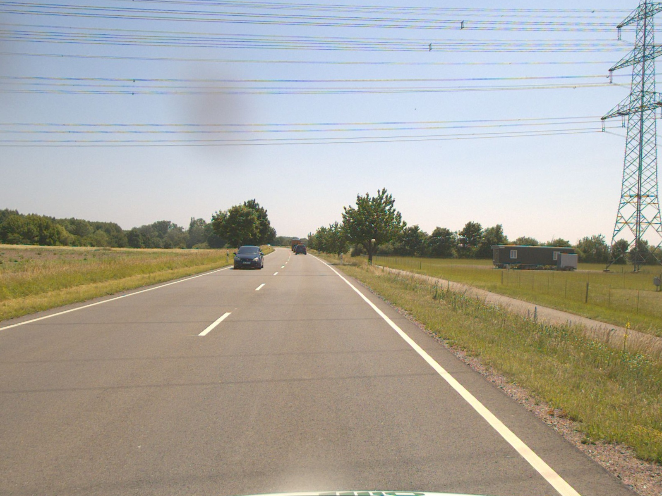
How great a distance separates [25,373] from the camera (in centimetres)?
798

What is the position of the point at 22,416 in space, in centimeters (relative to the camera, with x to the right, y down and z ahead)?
(-273, 142, 595)

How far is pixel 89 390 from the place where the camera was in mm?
7074

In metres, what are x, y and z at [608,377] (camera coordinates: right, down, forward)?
(3.55, 1.59, 8.53)

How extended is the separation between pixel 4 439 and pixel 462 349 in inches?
269

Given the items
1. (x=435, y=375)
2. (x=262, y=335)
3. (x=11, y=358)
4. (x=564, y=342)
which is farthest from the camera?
(x=564, y=342)

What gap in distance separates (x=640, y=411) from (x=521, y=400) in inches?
43.7

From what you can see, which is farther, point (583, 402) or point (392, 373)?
point (392, 373)

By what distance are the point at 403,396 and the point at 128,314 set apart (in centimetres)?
924

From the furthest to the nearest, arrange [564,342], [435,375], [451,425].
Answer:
[564,342]
[435,375]
[451,425]

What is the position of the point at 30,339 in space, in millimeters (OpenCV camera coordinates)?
(-4838, 1407, 10817)

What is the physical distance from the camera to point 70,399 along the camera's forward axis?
260 inches

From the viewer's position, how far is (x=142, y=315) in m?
14.6

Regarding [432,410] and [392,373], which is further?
[392,373]

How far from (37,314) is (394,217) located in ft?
147

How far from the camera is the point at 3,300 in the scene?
1714cm

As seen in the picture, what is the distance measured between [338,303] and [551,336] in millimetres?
7635

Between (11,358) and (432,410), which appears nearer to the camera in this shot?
(432,410)

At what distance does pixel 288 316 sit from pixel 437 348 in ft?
16.7

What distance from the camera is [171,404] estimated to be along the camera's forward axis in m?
6.46

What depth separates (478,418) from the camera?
6.01 m

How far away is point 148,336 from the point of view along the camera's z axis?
37.0 feet

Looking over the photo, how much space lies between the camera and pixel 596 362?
31.6ft
